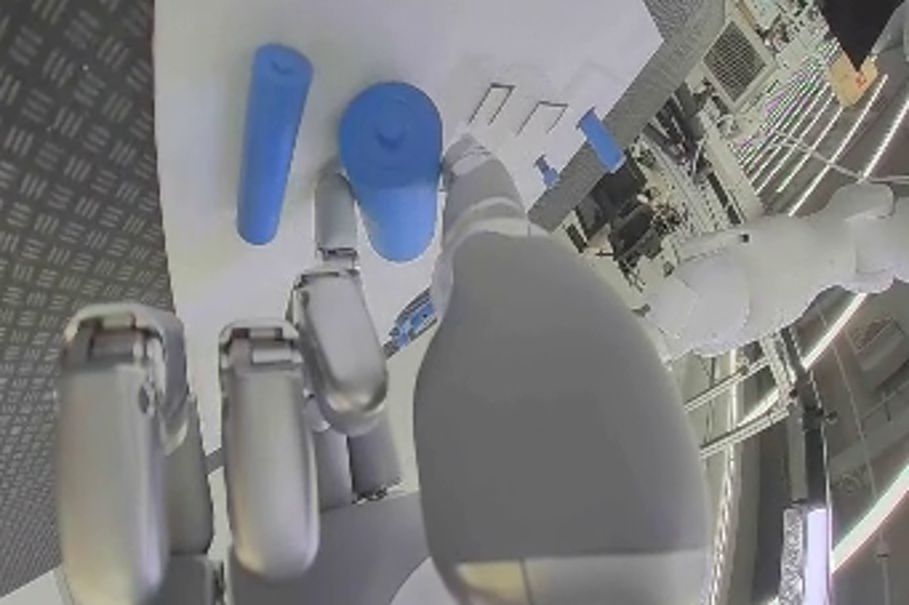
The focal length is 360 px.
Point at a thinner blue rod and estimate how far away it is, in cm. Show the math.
Location: (273, 145)
Edge pixels: (259, 244), (284, 46)
Size in pixels = √((284 − 259)² + (244 − 46)²) = 200 px
Actual size ≈ 4.9 cm
Depth = focal length × actual size ÷ size in pixels = 360 × 4.9 ÷ 200 = 8.8 cm
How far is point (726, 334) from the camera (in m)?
0.293
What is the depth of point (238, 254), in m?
0.131
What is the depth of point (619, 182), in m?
1.688
